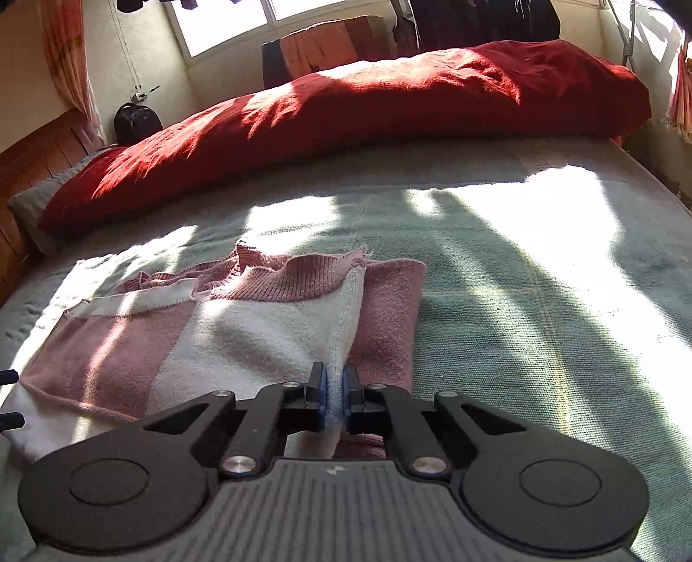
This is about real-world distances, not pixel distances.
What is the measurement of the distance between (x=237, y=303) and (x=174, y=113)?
2.383m

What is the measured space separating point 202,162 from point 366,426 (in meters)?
0.619

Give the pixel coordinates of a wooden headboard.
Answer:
(26, 172)

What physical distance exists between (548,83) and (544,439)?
0.588 metres

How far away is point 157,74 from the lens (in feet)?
5.387

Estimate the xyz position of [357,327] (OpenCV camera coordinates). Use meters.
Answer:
(0.012, 0.016, 0.177)

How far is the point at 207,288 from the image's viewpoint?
0.907ft

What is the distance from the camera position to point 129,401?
0.193m

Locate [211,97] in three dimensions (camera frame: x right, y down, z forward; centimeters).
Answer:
(-97.5, -157.8, 205.6)

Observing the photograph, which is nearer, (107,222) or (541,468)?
(541,468)

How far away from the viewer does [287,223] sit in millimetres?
368

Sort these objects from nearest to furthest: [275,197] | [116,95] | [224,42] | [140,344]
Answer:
[140,344]
[275,197]
[116,95]
[224,42]

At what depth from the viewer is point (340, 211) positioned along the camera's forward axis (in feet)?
1.168

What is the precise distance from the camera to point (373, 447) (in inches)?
5.09

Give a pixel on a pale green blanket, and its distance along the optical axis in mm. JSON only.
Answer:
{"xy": [519, 302], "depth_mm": 200}

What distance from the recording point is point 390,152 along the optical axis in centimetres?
46.0

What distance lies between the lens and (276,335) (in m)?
0.198

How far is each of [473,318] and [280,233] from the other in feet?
0.767

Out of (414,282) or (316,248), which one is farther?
(316,248)

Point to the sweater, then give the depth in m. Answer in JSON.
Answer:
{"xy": [242, 333], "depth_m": 0.211}
